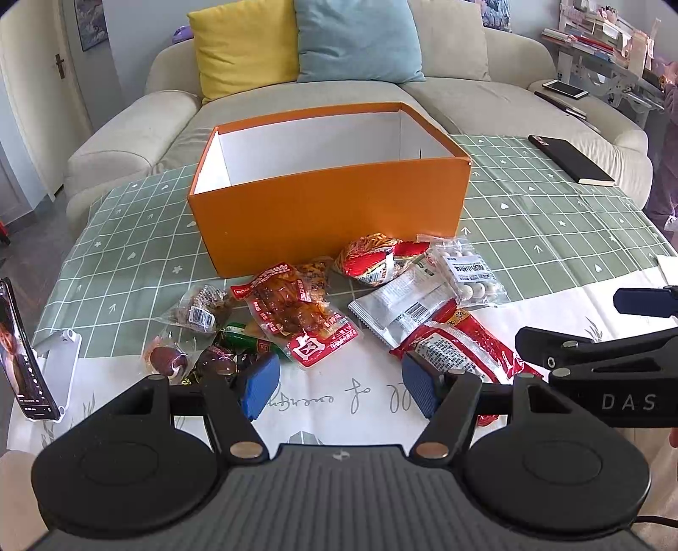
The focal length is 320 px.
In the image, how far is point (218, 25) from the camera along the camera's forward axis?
78.4 cm

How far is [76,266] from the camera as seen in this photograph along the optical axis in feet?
1.285

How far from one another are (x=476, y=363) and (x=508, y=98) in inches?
40.85

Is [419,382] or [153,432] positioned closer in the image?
[153,432]

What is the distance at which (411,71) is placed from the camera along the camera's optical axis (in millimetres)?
906

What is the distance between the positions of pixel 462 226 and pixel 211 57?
1.072m

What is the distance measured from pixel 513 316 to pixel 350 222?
0.203m

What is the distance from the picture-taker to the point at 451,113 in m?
0.725

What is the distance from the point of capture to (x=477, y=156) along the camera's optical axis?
1.798 ft

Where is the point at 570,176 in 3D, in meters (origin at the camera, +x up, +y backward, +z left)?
(0.227, -0.512, -0.488)

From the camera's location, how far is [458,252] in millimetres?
342

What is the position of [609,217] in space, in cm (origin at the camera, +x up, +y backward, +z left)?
(12.3, -42.0, -50.1)

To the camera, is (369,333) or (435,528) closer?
(435,528)

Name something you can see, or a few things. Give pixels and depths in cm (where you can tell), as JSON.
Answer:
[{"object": "silver pouch", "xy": [403, 305], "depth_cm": 30.3}, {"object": "phone", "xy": [21, 356]}, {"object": "open orange box", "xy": [326, 208], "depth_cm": 31.0}, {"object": "black notebook", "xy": [572, 159], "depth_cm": 54.3}, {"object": "long red pack", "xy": [462, 348], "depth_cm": 25.4}, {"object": "red braised-meat pack", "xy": [297, 314], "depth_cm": 27.4}]

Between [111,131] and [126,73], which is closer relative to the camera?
[111,131]

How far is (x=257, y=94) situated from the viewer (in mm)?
887

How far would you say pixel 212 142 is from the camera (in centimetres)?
38.3

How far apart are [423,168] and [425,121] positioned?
5.46 inches
